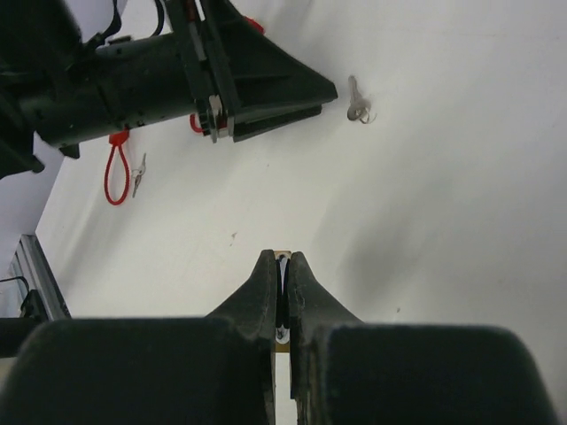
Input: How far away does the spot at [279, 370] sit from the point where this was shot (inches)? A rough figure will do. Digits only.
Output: 4
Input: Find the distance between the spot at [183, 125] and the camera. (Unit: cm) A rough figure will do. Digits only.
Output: 44
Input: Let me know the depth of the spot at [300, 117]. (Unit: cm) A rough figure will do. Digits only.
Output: 29
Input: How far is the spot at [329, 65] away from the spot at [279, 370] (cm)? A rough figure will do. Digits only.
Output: 28
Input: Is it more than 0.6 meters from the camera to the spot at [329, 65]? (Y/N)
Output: N
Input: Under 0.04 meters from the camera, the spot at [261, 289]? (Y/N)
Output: N
